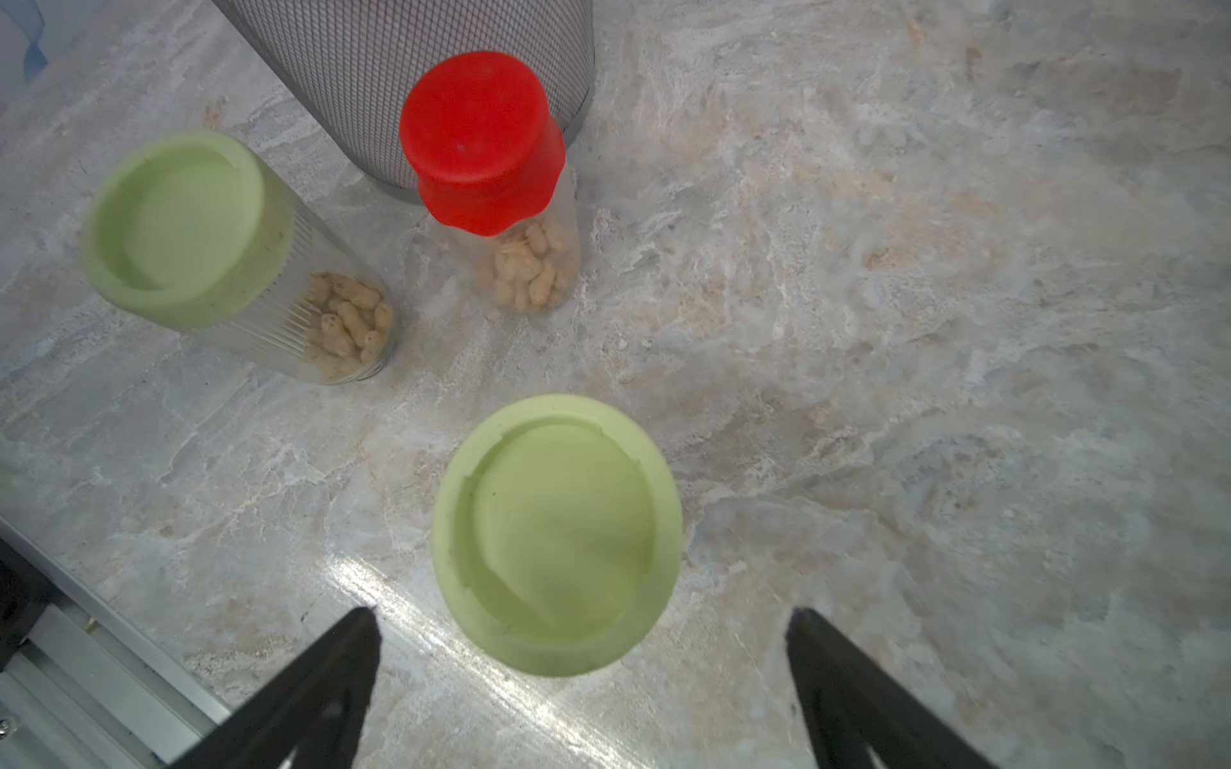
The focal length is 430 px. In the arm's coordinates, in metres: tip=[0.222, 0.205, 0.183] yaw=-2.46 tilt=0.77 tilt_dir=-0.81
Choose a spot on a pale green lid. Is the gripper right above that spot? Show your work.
Pale green lid: at (558, 524)
Where the gripper would land: (601, 602)
Offset right in the image ≈ -0.014 m
Offset up in the image ≈ 0.021 m
Image right, in the arm's axes = (cos(yaw), sin(yaw)) = (cos(-2.46), sin(-2.46)) = (-0.777, -0.630)
Image up, in the arm's axes = (-sin(yaw), cos(yaw)) = (0.630, -0.777)
Move = offset right × image right + offset up × image up = -0.014 × (-0.777, -0.630) + 0.021 × (0.630, -0.777) = (0.024, -0.007) m
Target = tip + move = (0.222, 0.205) + (0.024, -0.007) = (0.246, 0.198) m
Length of the move = √(0.024² + (-0.007)²) = 0.025 m
Lined up (within 0.02 m)? 0.025 ≥ 0.02, so no
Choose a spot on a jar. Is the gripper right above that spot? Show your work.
Jar: at (207, 249)
Where the gripper would land: (601, 602)
Offset right in the image ≈ -0.162 m
Offset up in the image ≈ 0.121 m
Image right, in the arm's axes = (cos(yaw), sin(yaw)) = (cos(-2.46), sin(-2.46)) = (-0.777, -0.630)
Image up, in the arm's axes = (-sin(yaw), cos(yaw)) = (0.630, -0.777)
Move = offset right × image right + offset up × image up = -0.162 × (-0.777, -0.630) + 0.121 × (0.630, -0.777) = (0.202, 0.008) m
Target = tip + move = (0.222, 0.205) + (0.202, 0.008) = (0.424, 0.213) m
Length of the move = √(0.202² + 0.008²) = 0.202 m
Lined up (within 0.02 m)? 0.202 ≥ 0.02, so no
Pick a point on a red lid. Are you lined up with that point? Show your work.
Red lid: at (481, 134)
Where the gripper would land: (601, 602)
Offset right in the image ≈ -0.050 m
Offset up in the image ≈ 0.168 m
Image right, in the arm's axes = (cos(yaw), sin(yaw)) = (cos(-2.46), sin(-2.46)) = (-0.777, -0.630)
Image up, in the arm's axes = (-sin(yaw), cos(yaw)) = (0.630, -0.777)
Move = offset right × image right + offset up × image up = -0.050 × (-0.777, -0.630) + 0.168 × (0.630, -0.777) = (0.145, -0.099) m
Target = tip + move = (0.222, 0.205) + (0.145, -0.099) = (0.367, 0.106) m
Length of the move = √(0.145² + (-0.099)²) = 0.176 m
Lined up (within 0.02 m)? 0.176 ≥ 0.02, so no
